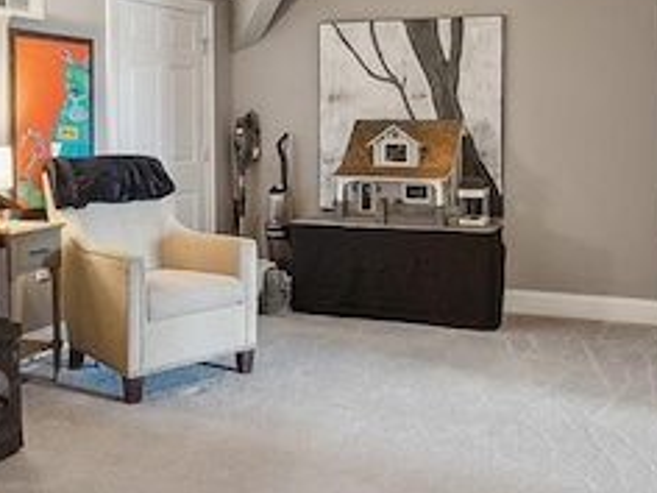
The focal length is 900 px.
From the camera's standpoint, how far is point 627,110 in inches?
204

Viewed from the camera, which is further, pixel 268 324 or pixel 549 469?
pixel 268 324

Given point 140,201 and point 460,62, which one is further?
point 460,62

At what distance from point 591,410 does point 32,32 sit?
3162mm

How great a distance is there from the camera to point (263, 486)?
2.97m

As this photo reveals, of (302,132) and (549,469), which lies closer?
(549,469)

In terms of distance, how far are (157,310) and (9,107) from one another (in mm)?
1334

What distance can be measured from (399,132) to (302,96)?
3.04ft

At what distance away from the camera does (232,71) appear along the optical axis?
20.2 ft

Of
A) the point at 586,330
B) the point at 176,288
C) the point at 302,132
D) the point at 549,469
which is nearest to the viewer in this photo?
the point at 549,469

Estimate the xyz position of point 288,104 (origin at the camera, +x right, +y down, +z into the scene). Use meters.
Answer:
(-0.27, -0.98, 6.04)

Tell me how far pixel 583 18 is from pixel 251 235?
263 centimetres

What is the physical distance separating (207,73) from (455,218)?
6.33 feet

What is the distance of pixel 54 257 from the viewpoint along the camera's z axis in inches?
155

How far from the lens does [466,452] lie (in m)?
3.24

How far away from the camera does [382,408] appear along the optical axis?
3741 mm

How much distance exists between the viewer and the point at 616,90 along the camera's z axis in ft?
17.1

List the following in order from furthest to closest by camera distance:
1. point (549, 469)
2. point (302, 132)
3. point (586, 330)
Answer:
point (302, 132) > point (586, 330) > point (549, 469)

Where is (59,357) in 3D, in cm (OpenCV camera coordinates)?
(-124, 50, 422)

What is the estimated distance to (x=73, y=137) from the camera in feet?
15.5

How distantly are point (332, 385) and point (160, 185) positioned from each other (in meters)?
1.38

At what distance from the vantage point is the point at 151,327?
3828mm

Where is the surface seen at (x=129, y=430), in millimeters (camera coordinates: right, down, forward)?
(-753, 684, 3503)
